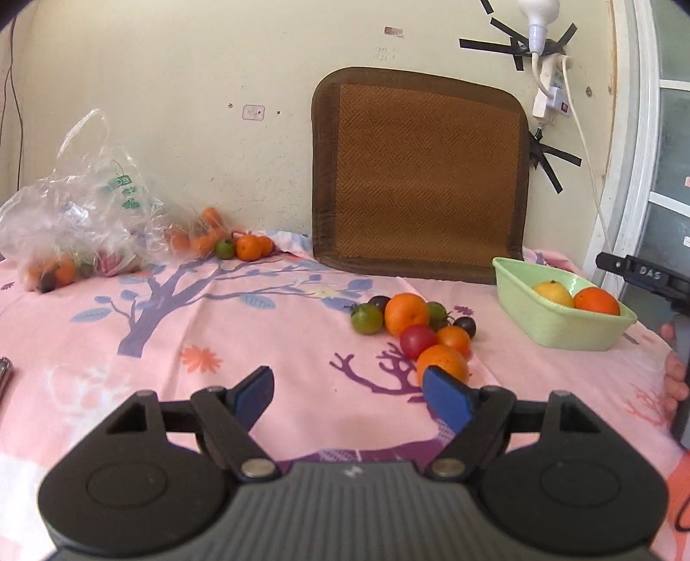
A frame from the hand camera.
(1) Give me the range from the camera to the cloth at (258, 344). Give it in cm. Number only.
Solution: 24.3
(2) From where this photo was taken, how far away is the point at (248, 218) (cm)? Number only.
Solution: 48.5
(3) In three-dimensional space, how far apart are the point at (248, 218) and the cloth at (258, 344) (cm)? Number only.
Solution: 30.6
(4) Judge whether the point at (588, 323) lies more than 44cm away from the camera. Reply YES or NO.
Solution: NO.
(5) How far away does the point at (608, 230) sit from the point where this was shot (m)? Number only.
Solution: 0.547
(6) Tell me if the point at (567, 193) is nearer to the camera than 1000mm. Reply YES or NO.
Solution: YES.
